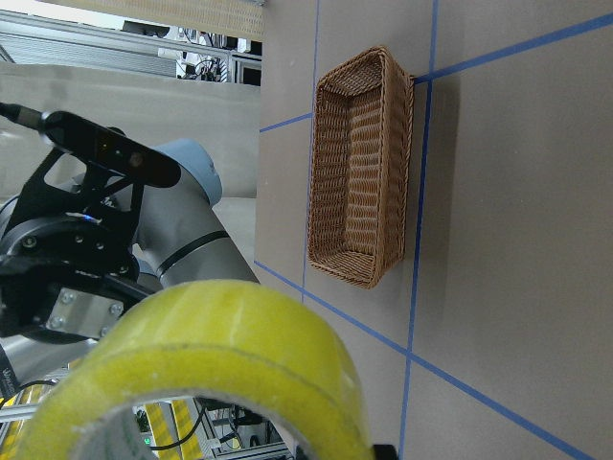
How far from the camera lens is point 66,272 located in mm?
261

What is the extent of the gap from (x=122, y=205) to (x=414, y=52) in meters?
0.506

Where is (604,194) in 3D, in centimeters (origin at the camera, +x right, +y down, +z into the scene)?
(26.6, -3.1, 39.2)

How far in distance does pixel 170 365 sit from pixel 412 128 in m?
0.591

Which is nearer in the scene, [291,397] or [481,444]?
[291,397]

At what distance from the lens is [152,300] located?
14.2cm

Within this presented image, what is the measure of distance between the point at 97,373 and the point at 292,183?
98.0 centimetres

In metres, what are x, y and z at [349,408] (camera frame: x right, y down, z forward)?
(0.011, 0.045, 0.111)

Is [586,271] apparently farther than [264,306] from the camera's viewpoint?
Yes

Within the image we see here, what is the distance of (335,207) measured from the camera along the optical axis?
80.1 cm

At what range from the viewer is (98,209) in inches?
11.61

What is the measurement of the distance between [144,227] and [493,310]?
1.270ft

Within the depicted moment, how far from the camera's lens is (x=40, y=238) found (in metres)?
0.261

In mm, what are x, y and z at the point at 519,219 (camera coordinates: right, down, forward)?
(229, -9, 474)

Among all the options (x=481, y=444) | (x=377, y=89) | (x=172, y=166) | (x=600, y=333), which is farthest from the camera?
(x=377, y=89)

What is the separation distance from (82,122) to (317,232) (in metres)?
0.550

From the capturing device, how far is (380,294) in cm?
71.8

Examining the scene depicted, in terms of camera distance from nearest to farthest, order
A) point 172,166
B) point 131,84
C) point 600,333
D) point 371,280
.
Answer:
point 172,166, point 600,333, point 371,280, point 131,84

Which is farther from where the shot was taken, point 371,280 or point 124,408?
point 371,280

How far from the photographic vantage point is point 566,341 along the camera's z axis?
423 mm

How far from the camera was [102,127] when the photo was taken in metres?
0.282

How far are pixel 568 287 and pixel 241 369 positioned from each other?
0.412 m

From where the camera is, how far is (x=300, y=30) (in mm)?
1053
